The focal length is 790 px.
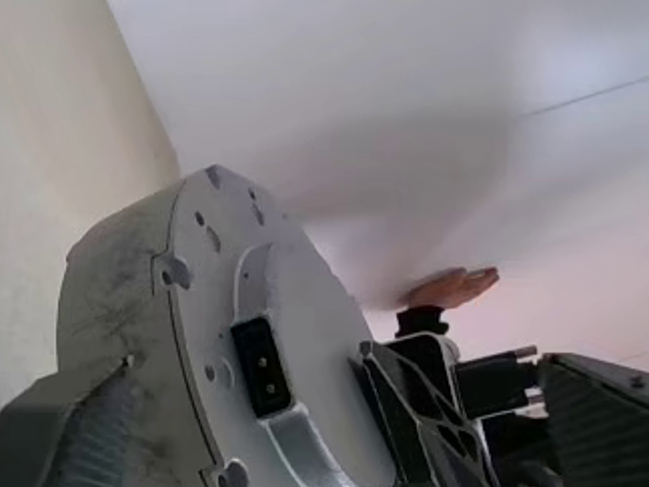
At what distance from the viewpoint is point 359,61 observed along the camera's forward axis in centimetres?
78.3

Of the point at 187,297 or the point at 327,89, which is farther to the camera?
the point at 327,89

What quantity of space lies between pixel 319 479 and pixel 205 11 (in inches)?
24.39

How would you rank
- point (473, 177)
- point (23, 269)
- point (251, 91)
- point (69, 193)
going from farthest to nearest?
point (473, 177), point (251, 91), point (69, 193), point (23, 269)

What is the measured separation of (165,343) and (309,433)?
0.033 metres

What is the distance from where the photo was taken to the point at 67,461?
0.233 feet

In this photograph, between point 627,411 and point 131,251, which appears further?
point 131,251

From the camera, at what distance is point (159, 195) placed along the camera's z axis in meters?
0.150

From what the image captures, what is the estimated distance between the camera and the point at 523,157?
37.55 inches

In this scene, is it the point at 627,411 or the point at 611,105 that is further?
the point at 611,105

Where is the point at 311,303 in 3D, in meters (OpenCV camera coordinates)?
(-0.003, 0.013, 0.168)

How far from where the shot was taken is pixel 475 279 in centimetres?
113.3

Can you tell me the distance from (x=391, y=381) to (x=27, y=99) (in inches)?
10.54

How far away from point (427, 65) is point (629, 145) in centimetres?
31.3

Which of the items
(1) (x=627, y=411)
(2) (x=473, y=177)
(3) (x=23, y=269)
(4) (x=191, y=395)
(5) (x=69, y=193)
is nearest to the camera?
(1) (x=627, y=411)

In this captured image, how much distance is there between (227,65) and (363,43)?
0.130 metres

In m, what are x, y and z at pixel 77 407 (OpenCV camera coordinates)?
(-0.025, 0.017, 0.078)

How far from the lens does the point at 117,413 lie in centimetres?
8.9

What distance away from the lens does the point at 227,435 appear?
0.117m

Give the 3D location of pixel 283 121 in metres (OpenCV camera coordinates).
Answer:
(-0.043, -0.125, 0.823)

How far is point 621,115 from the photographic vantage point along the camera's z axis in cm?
92.8

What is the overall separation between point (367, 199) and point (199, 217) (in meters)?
0.809

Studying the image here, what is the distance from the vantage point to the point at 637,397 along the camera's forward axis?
0.087 meters
